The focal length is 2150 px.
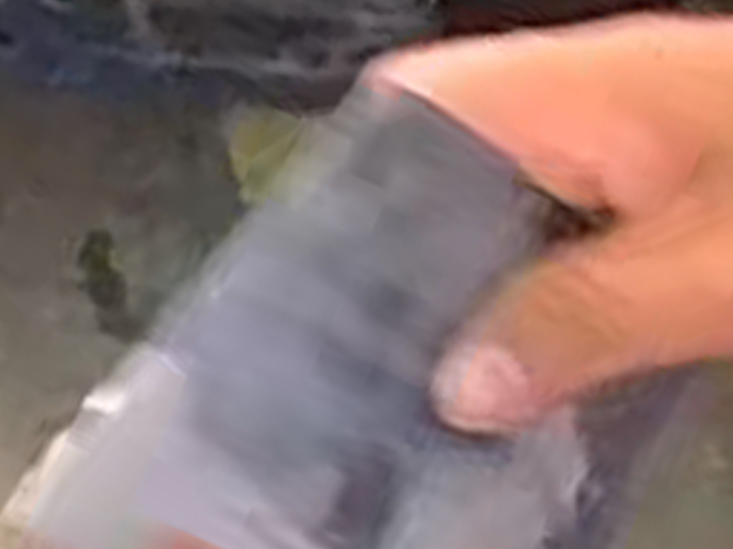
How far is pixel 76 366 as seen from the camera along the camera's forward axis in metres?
1.744

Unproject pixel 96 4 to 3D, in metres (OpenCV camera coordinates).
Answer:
(-0.171, -0.172, 1.393)

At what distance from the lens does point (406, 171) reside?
365 millimetres

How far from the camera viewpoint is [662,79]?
1.227 feet

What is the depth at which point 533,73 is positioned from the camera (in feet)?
1.227

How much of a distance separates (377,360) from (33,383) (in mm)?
1391

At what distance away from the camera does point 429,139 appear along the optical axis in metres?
0.364

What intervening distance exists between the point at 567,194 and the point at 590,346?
0.094ft

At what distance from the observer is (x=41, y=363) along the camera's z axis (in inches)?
68.96

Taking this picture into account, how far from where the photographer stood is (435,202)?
0.372 meters

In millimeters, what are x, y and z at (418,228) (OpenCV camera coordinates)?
(9, -8, 373)

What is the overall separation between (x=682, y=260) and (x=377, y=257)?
2.12 inches

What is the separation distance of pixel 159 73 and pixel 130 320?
0.344 meters

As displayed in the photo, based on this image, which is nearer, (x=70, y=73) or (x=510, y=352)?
(x=510, y=352)

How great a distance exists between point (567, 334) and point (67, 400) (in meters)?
1.368

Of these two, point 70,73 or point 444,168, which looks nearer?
point 444,168

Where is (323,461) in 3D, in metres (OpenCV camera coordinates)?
(-0.008, 0.033, 0.383)

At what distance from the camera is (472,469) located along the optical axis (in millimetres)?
404

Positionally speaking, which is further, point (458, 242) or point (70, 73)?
point (70, 73)

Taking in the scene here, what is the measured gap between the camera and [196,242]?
1728 mm

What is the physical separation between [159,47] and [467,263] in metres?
1.036
